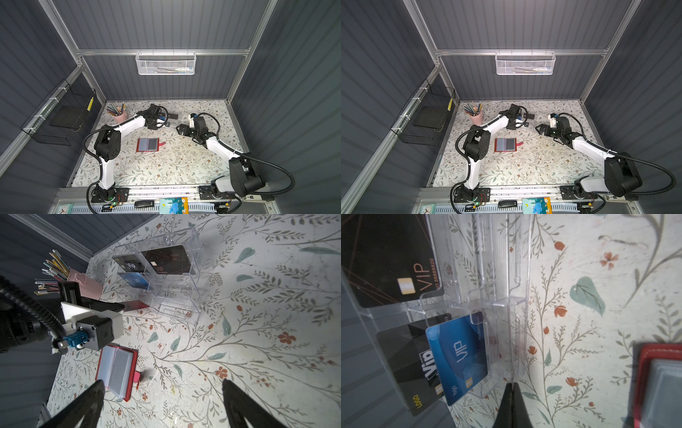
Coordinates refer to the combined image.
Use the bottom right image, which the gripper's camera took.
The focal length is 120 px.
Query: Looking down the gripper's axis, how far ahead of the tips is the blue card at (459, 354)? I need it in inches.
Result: 1.1 inches
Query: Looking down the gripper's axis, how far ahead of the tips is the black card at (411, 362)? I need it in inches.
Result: 0.4 inches
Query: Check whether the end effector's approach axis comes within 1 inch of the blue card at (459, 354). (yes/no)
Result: no
